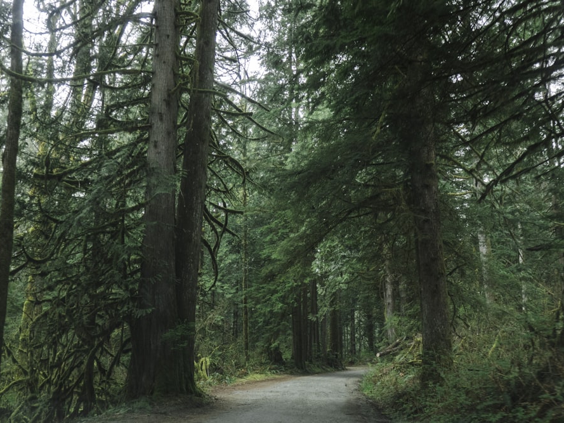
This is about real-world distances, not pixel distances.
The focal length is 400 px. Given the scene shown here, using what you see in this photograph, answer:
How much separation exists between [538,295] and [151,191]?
30.1 ft

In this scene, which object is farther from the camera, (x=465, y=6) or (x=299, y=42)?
(x=299, y=42)

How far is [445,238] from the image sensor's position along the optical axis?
387 inches

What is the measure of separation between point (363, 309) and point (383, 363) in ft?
53.4

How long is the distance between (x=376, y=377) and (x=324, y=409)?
21.5 feet

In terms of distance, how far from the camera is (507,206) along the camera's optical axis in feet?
43.9

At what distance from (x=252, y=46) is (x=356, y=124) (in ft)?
18.5

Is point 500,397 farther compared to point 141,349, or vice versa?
point 141,349

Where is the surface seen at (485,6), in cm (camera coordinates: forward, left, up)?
(506, -254, 256)

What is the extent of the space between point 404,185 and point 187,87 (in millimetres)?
5597

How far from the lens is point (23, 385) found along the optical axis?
9897 mm

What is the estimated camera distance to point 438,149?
9788mm

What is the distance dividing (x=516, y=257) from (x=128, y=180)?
20.0m

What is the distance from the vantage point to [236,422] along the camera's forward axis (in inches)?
262

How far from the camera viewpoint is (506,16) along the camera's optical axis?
5598mm

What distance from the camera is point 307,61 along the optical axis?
8100mm

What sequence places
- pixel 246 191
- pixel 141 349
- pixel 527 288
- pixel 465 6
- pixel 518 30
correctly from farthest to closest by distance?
pixel 246 191 > pixel 527 288 > pixel 141 349 > pixel 518 30 > pixel 465 6

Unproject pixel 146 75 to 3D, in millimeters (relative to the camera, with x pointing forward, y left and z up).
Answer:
(10586, 3548, 3564)

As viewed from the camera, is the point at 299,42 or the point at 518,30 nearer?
the point at 518,30

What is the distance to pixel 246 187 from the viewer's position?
65.3ft

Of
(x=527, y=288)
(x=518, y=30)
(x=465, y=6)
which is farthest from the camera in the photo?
(x=527, y=288)

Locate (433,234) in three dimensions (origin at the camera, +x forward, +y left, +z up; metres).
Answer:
(8.51, -3.19, -0.49)

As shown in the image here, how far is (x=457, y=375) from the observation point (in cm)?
694
